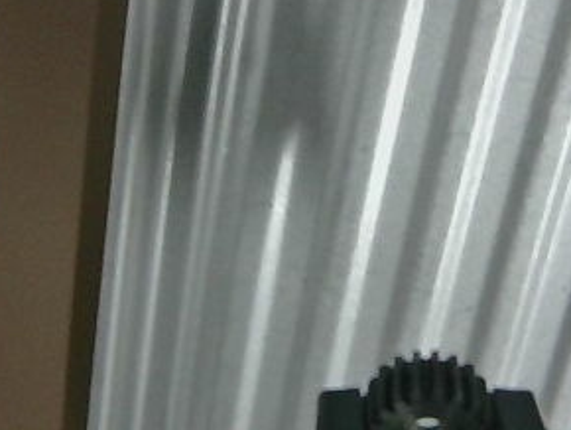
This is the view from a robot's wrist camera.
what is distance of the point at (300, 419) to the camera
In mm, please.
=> approximately 229 mm
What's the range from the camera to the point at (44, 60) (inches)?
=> approximately 7.6 in
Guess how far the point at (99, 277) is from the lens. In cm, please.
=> approximately 21.6 cm
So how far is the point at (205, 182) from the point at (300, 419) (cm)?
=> approximately 6.6 cm
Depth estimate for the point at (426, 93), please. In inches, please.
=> approximately 7.5 in
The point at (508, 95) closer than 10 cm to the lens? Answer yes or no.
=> no
